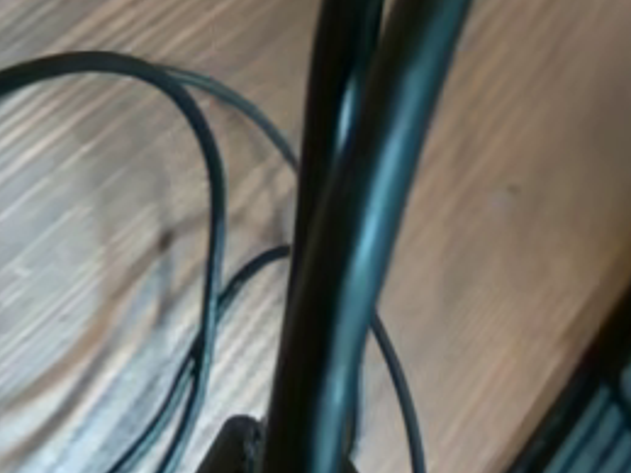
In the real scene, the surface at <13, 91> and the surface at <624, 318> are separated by 32.9 cm, point to point.
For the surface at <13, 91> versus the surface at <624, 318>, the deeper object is the surface at <624, 318>.
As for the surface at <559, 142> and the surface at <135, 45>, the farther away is the surface at <559, 142>.
